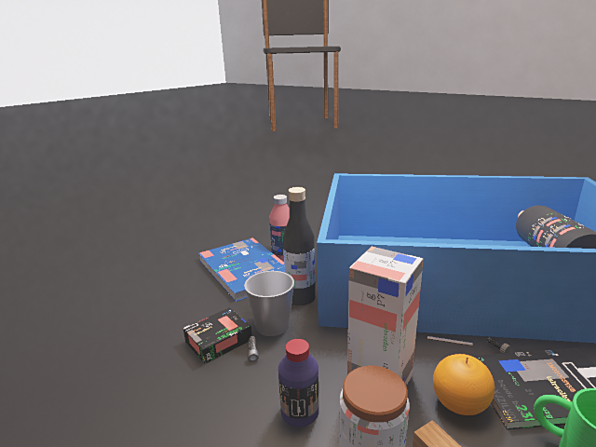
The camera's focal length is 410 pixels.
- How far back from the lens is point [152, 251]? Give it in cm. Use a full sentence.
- The camera sees point [152, 251] at a depth of 106.0 cm.
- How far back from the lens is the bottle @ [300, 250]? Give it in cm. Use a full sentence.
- The camera sees the bottle @ [300, 250] at a depth of 76.9 cm.
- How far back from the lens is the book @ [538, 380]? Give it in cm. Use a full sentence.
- The camera sees the book @ [538, 380] at a depth of 59.6 cm.
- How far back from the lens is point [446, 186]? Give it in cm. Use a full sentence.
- The camera sees point [446, 186] at a depth of 100.6 cm.
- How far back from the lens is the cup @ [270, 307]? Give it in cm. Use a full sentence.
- The camera sees the cup @ [270, 307] at a depth of 70.0 cm.
